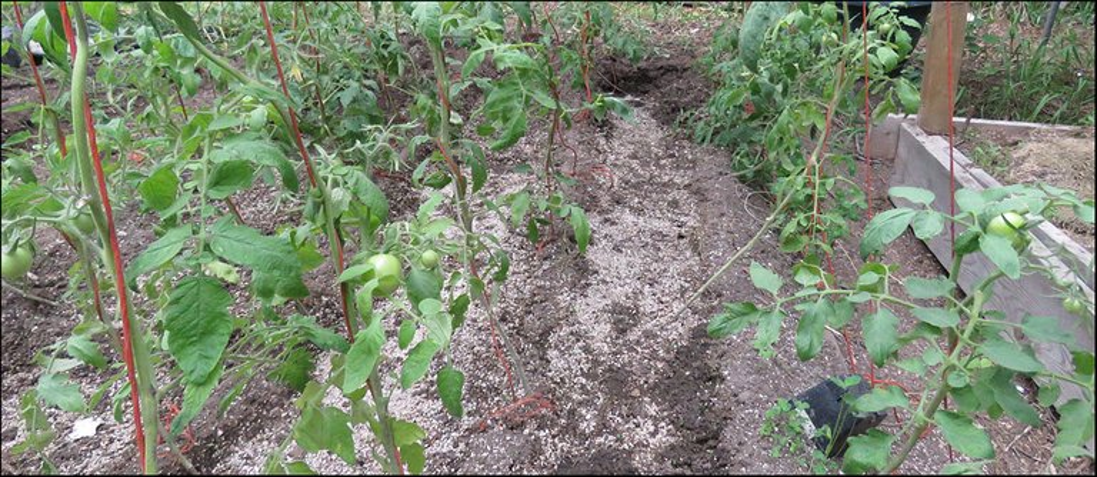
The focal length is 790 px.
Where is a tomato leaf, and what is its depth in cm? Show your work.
Pixel: (197, 326)
Edge pixels: (194, 382), (200, 277)
Span in the image = sqrt((200 - 194)^2 + (382 - 277)^2) = 105 px
True span: about 11.3 cm
Distance from the camera = focal length * true span / span in the image = 790 * 11.3 / 105 = 85.0 cm
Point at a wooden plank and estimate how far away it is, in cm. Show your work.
Pixel: (974, 266)
Edge pixels: (900, 132), (1080, 394)
Span in the image = sqrt((1080 - 900)^2 + (394 - 132)^2) = 318 px
True span: about 66.4 cm
Distance from the camera = focal length * true span / span in the image = 790 * 66.4 / 318 = 165.0 cm
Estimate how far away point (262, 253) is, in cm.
85.7
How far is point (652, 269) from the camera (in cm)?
169.0
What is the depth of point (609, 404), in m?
1.332
